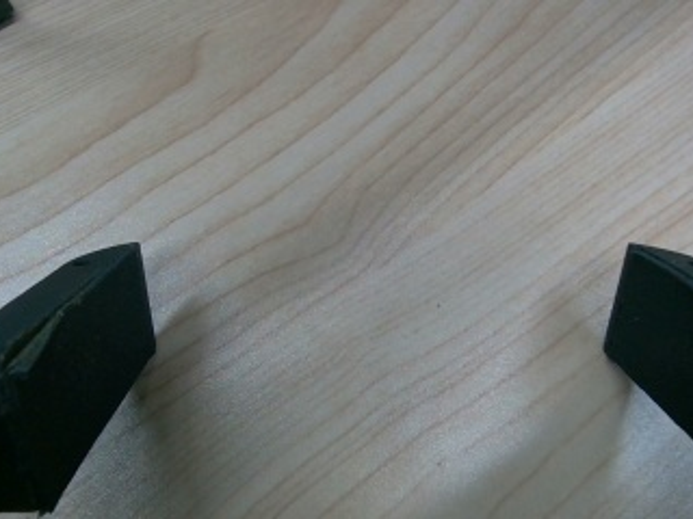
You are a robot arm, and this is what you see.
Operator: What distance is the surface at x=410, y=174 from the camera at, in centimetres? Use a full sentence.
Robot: Seen from the camera, the surface at x=410, y=174 lies at a depth of 15.5 centimetres.
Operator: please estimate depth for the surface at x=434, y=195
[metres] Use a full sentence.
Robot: From where the picture was taken, the surface at x=434, y=195 is about 0.152 metres away.
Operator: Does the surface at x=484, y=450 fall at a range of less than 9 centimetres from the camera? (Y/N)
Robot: N.
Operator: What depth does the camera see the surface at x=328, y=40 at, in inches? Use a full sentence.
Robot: The surface at x=328, y=40 is at a depth of 7.0 inches.
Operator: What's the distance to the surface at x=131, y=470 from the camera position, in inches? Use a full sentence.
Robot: The depth of the surface at x=131, y=470 is 4.6 inches.
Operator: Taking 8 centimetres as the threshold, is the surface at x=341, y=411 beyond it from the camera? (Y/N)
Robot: Y.
